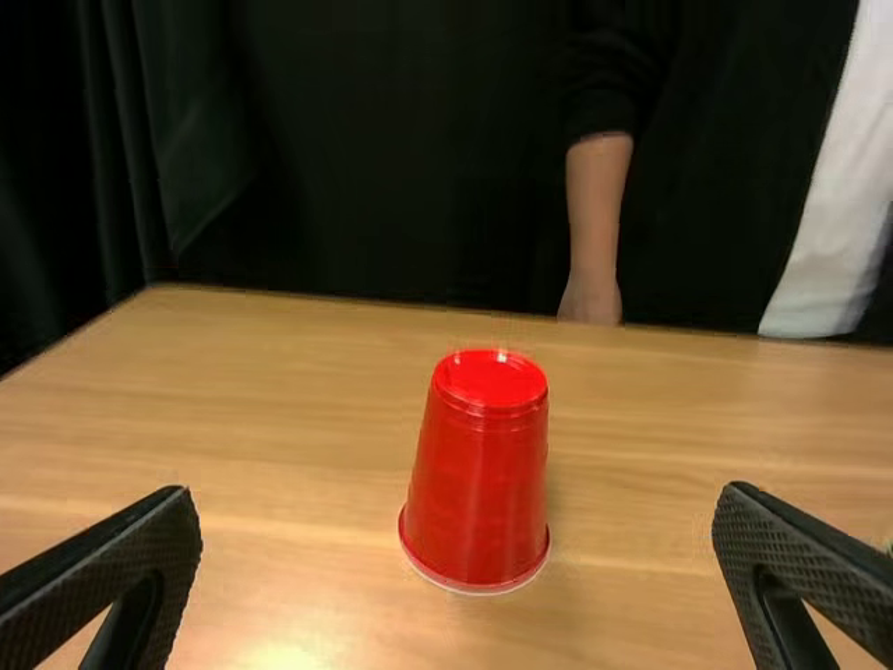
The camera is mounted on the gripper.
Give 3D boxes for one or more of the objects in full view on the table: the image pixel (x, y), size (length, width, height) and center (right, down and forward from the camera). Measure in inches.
red plastic cup: [472, 519]; [2.8, 2.7, 4.4]; [0.7, 3.1, 11.9] in

